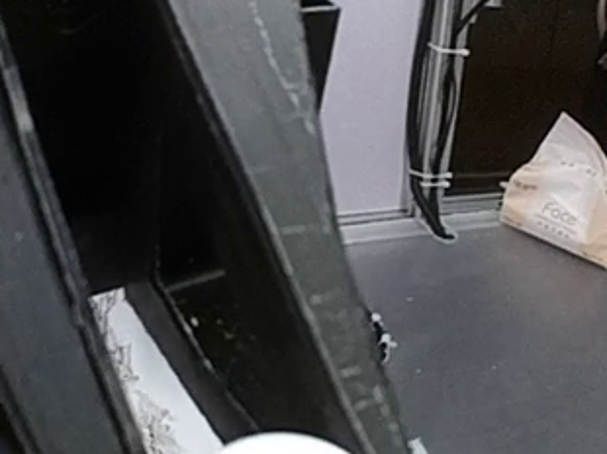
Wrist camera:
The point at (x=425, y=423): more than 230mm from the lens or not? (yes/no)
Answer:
yes
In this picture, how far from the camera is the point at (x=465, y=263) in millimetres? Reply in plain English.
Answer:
In camera coordinates, the point at (x=465, y=263) has a depth of 671mm.
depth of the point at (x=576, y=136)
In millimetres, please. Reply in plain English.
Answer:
From the lens, the point at (x=576, y=136) is about 688mm away.
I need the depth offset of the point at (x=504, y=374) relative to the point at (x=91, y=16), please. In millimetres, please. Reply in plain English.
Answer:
Along the depth axis, the point at (x=504, y=374) lies beyond the point at (x=91, y=16) by 437mm.
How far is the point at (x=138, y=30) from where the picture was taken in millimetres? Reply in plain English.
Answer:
The distance from the camera to the point at (x=138, y=30) is 77mm.
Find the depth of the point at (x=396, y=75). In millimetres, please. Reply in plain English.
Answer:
Seen from the camera, the point at (x=396, y=75) lies at a depth of 694mm.
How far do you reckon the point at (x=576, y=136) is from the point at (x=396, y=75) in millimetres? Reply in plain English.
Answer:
distance from the point at (x=576, y=136) to the point at (x=396, y=75) is roughly 209mm
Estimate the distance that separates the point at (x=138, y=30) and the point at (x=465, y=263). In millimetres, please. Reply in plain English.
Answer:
Between the point at (x=138, y=30) and the point at (x=465, y=263), the distance is 625mm.
